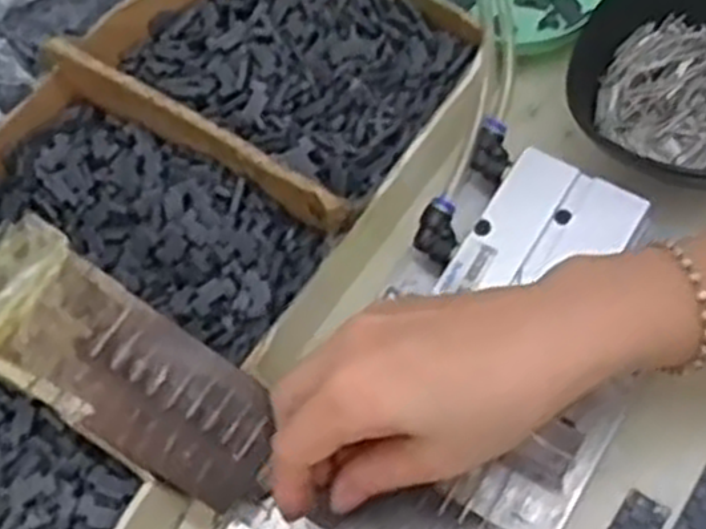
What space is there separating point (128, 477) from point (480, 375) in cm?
15.4

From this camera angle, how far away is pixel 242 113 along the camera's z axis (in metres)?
0.495

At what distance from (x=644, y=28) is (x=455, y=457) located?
237 mm

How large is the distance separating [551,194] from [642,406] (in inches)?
3.83

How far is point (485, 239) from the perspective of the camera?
434 millimetres

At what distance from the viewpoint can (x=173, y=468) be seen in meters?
0.409

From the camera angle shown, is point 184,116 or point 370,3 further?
point 370,3

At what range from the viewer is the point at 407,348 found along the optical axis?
0.350 metres

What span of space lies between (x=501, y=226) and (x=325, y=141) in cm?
9.5

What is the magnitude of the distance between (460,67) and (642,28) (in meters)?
0.090

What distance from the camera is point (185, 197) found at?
461 mm

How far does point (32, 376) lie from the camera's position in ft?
1.293

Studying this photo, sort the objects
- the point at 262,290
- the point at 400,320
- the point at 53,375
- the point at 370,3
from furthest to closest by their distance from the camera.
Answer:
the point at 370,3 → the point at 262,290 → the point at 53,375 → the point at 400,320

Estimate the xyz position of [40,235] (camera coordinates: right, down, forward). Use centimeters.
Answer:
(-11.3, -1.1, 40.0)

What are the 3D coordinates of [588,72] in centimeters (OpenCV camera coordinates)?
(10.8, -8.8, 46.1)

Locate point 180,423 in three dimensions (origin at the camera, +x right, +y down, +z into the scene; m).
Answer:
(-0.064, 0.060, 0.408)

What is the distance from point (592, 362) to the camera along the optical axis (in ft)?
1.117

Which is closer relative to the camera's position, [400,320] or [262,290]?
[400,320]

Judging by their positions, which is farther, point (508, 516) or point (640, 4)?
point (640, 4)

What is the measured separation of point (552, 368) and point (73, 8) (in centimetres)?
32.8

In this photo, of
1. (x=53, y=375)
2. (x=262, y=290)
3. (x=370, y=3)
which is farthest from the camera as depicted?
(x=370, y=3)

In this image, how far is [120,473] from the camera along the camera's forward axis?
0.418m

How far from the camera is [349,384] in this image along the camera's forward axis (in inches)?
13.67
